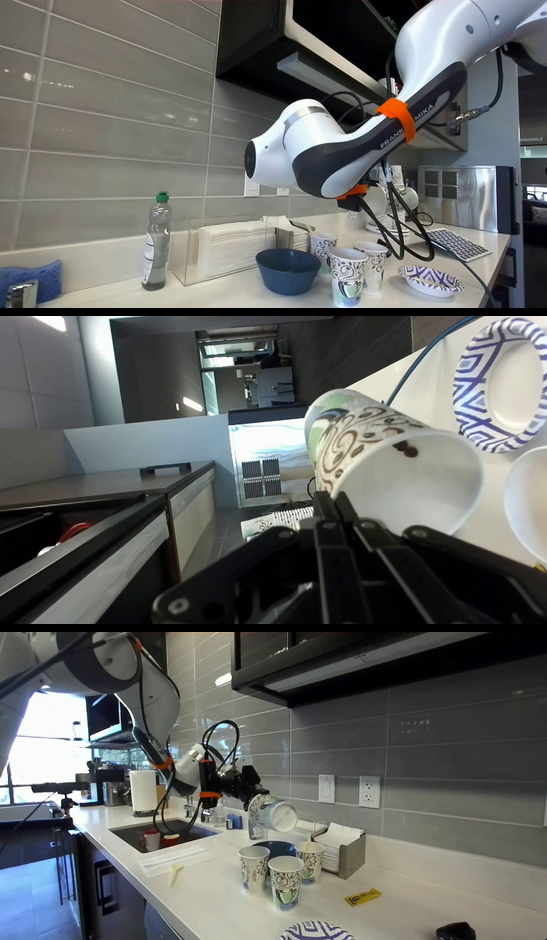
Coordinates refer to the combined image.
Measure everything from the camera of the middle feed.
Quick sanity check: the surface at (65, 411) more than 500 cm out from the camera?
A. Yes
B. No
B
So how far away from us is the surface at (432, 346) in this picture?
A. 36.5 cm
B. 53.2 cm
B
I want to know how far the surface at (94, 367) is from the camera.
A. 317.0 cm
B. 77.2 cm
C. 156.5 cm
A
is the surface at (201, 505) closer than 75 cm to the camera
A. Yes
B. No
B
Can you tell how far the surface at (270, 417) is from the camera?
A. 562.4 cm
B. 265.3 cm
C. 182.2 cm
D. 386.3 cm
C
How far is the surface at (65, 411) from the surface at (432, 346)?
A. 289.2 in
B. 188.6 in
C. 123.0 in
C
